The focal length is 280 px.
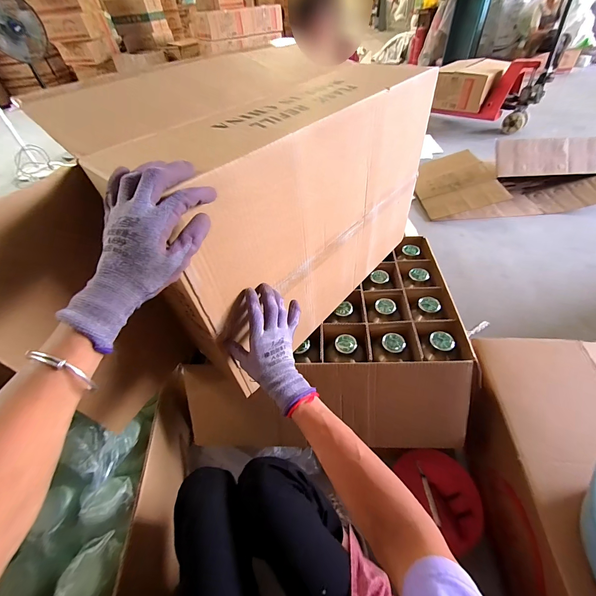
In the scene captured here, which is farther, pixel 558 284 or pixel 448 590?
pixel 558 284

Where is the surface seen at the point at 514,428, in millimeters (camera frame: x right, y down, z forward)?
(504, 303, 662)

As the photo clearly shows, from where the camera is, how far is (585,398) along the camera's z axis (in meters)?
0.692

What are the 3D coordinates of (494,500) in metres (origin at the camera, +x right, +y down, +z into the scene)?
(0.491, 0.503, 0.715)

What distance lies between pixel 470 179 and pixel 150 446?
2.083 m

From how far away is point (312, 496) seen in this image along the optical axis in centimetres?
51.4

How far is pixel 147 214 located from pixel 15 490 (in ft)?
0.743

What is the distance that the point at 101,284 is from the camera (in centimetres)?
25.7

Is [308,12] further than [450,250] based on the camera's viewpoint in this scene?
No

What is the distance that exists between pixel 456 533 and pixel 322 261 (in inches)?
31.60

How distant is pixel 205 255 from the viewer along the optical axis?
36.2cm

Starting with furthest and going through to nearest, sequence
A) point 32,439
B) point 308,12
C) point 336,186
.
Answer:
point 308,12 > point 336,186 > point 32,439

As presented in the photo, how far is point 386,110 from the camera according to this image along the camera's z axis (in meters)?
0.503

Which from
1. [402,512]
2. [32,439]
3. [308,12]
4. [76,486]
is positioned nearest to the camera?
[32,439]

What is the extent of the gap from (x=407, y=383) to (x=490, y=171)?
5.700ft

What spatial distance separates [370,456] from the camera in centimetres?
35.3

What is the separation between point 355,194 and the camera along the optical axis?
56.1cm

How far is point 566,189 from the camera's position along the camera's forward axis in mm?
1789

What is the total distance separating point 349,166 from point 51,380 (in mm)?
499

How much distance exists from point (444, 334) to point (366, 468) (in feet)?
1.454

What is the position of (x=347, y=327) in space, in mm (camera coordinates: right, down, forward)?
(124, 73, 716)

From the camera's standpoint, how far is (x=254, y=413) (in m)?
0.789

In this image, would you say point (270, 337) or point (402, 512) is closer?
point (402, 512)
